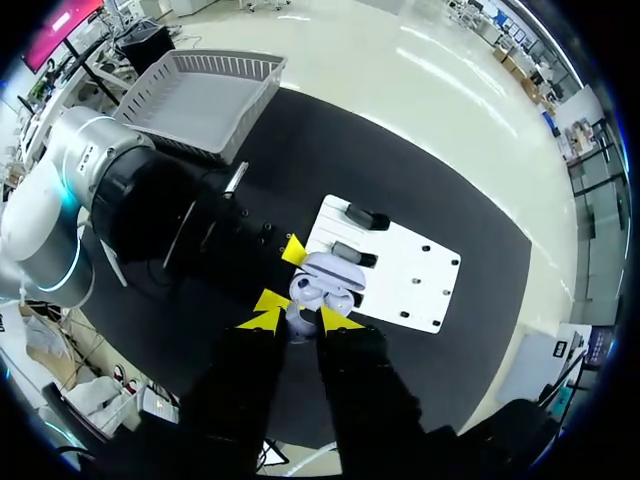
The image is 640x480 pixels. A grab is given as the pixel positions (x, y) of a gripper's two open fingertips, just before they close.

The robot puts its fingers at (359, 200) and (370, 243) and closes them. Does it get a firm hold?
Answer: Yes

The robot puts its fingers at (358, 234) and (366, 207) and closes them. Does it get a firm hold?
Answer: Yes

